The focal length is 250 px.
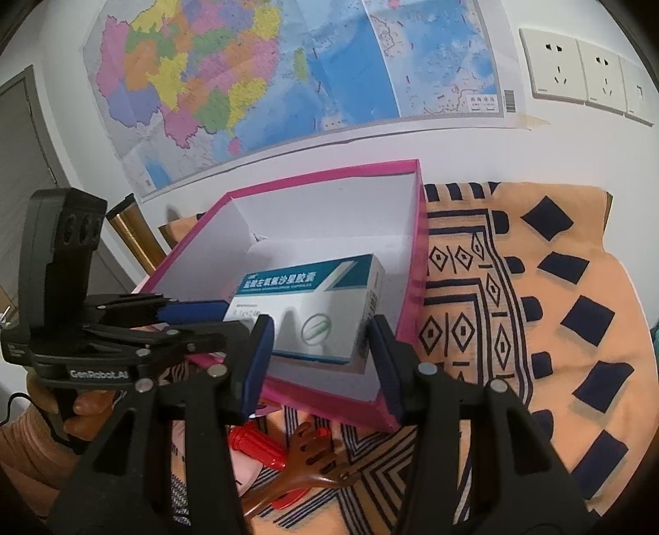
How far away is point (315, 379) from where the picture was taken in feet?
0.66

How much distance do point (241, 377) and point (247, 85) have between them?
1.251ft

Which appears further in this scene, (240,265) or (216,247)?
(240,265)

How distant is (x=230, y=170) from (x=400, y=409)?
0.46 metres

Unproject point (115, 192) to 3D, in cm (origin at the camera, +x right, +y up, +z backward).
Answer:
(-79.0, 25.5, -71.9)

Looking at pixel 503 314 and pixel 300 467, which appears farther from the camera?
pixel 503 314

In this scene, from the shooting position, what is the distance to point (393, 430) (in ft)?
0.49

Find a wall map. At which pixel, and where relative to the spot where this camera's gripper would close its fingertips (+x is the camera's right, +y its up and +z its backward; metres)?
(288, 82), offset (-0.043, 0.274, -0.153)

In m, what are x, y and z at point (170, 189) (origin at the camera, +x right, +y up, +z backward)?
(-0.383, 0.176, -0.553)

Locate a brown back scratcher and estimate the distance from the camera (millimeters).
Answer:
(313, 465), 135 millimeters

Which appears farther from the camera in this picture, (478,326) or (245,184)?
(245,184)

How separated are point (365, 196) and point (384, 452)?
0.27 m

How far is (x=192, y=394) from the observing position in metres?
0.06

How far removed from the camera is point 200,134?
396mm

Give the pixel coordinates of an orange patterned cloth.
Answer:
[536,313]

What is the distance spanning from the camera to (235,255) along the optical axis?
0.40 metres

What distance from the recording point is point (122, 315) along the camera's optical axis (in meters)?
0.14

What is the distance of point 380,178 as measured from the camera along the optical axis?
27.1 cm

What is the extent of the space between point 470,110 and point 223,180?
43.7 centimetres

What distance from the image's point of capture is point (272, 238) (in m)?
0.42
